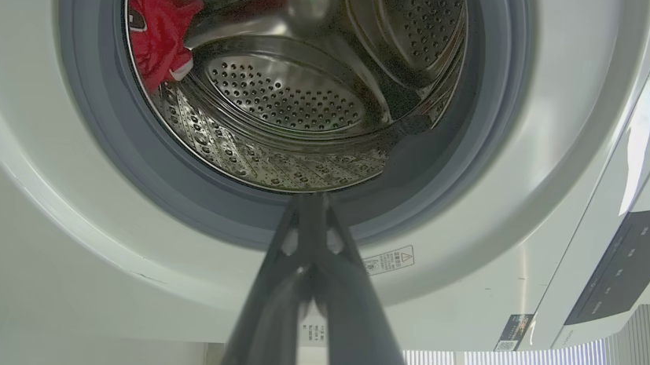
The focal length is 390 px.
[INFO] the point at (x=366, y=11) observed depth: 0.630 m
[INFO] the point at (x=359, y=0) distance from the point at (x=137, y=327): 0.564 m
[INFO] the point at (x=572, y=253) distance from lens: 0.363 m
